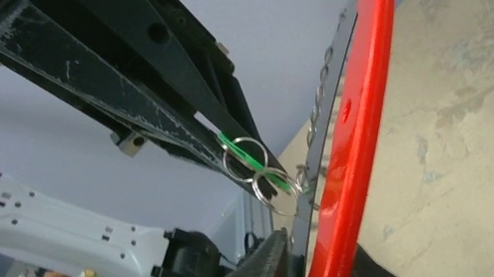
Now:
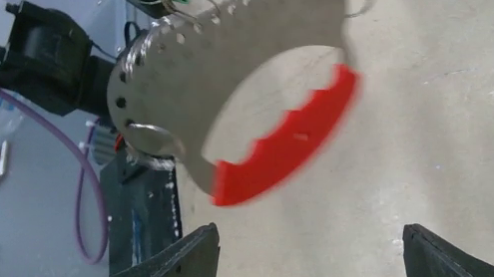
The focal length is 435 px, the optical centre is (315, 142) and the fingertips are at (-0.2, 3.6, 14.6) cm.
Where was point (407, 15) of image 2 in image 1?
[484, 218]
